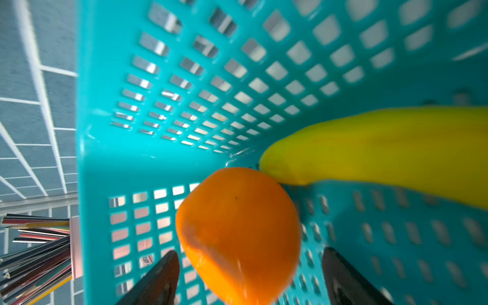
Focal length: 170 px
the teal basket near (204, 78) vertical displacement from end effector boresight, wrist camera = Up 3.3 in.
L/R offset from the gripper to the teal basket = Left 0.7 in.
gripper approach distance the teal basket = 0.9 in.
